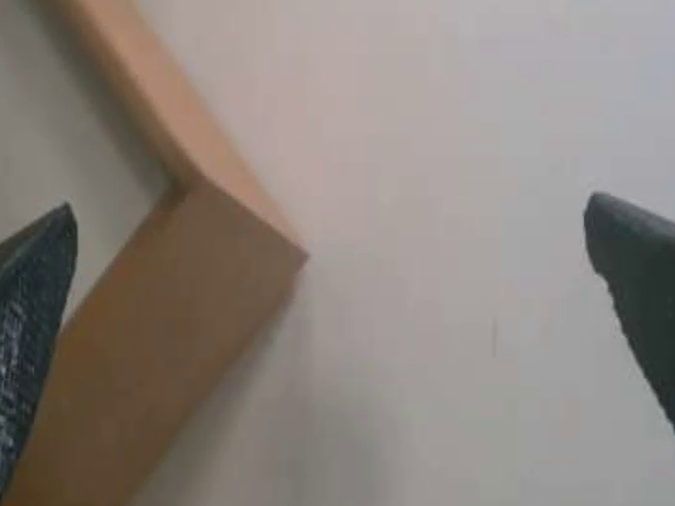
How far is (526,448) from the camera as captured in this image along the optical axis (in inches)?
25.46

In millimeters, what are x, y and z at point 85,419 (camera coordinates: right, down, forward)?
(-201, 99, 474)

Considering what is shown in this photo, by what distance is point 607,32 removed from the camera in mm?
670

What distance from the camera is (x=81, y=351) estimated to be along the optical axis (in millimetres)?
400

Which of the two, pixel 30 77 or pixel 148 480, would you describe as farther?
pixel 148 480

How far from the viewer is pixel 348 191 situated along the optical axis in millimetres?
694

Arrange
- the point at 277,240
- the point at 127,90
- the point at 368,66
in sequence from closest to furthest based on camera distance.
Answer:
the point at 127,90
the point at 277,240
the point at 368,66

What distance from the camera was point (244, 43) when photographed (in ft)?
2.38

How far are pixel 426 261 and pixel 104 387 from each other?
0.35 m

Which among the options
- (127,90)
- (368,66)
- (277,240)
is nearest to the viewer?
(127,90)

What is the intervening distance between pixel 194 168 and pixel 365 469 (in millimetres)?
383

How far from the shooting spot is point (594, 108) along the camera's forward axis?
2.181 feet

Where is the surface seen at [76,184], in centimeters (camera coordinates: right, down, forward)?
(-17.3, -3.4, 38.8)

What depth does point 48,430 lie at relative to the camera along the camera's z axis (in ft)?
1.42

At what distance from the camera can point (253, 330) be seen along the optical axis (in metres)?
0.68

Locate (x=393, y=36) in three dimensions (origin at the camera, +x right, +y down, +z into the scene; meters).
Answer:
(0.062, -0.187, 0.702)

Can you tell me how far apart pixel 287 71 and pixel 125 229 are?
377 mm

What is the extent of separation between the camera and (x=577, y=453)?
0.64 m

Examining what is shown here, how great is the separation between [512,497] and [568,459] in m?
0.06

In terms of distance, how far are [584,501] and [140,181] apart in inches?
19.48

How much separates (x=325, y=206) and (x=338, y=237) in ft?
0.10

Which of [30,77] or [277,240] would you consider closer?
[30,77]
